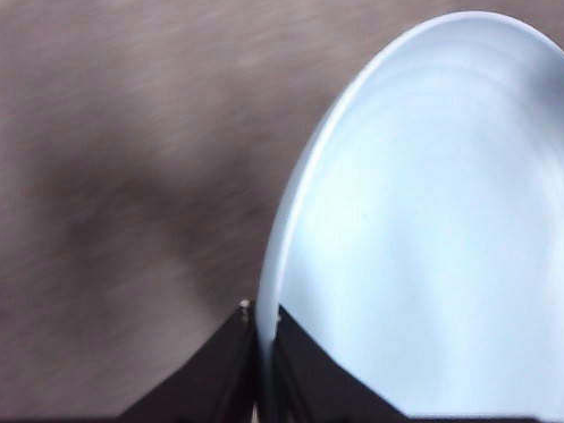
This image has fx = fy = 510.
Measured from the camera, point [151, 228] is 294 millimetres away.
Seen from the camera, point [420, 234] lies at a depth of 183 millimetres.
The front-to-back separation from point [67, 375] back to point [8, 24] is 59 millimetres.
The straight-line distance between point [67, 375] and point [57, 185] is 106 millimetres.
The estimated depth of point [57, 185] from the camera is 292 millimetres.
The range from the camera to point [389, 251] is 175 millimetres.
Looking through the camera, point [302, 417] is about 81 millimetres away.
